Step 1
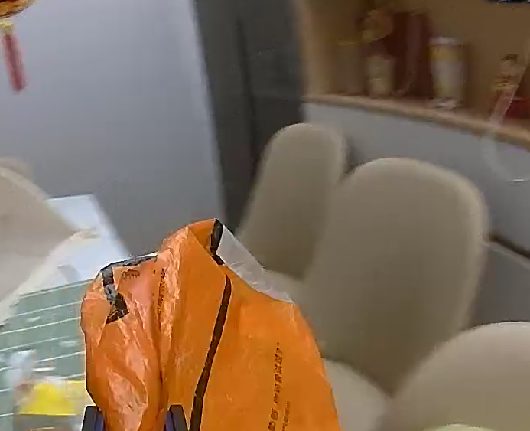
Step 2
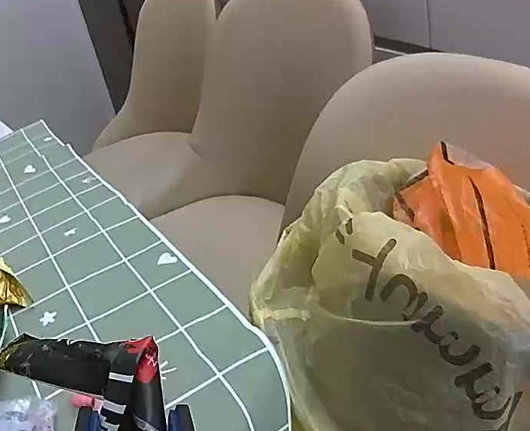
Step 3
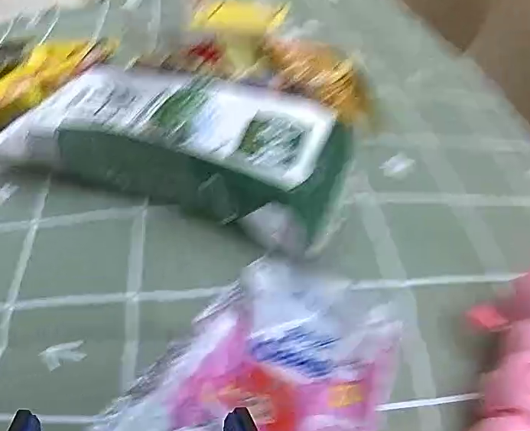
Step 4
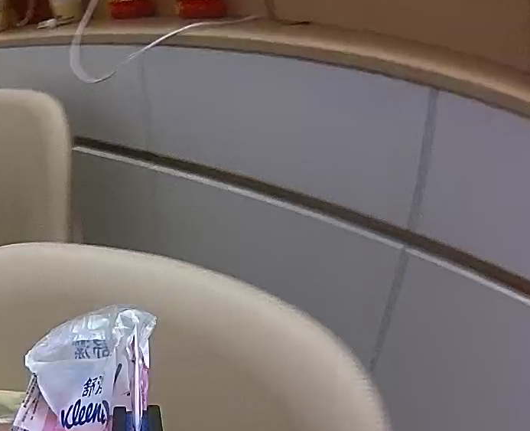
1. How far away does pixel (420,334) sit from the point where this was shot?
59.5 centimetres.
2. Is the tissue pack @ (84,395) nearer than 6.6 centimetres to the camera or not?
Nope.
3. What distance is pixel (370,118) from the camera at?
53.6 centimetres.
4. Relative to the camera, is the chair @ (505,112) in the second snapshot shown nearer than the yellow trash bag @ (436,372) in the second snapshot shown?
Nope.
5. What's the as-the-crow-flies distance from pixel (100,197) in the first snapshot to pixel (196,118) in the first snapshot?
58.2 centimetres.
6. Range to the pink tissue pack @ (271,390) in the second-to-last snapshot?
13.1 centimetres.
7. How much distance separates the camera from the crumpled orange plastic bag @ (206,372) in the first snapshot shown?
12.1 centimetres.
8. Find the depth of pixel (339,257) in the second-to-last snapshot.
18.5 centimetres.
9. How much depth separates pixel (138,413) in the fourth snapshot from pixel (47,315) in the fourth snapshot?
15.2 centimetres.
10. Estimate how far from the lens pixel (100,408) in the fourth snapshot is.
12.1 centimetres.
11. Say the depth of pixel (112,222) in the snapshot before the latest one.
19.4 centimetres.
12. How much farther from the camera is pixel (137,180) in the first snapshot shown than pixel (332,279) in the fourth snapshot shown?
149.1 centimetres.
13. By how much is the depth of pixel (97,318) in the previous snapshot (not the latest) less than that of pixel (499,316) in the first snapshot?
69.7 centimetres.
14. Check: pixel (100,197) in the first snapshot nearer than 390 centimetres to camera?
Yep.
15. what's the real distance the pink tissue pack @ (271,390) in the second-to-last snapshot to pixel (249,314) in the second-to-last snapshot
2.6 centimetres.
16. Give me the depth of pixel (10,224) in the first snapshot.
84.5 centimetres.
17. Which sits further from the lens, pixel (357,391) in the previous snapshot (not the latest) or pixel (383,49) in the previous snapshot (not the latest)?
Pixel (383,49) in the previous snapshot (not the latest).
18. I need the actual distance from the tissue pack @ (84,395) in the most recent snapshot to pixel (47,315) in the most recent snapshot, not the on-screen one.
15.8 centimetres.
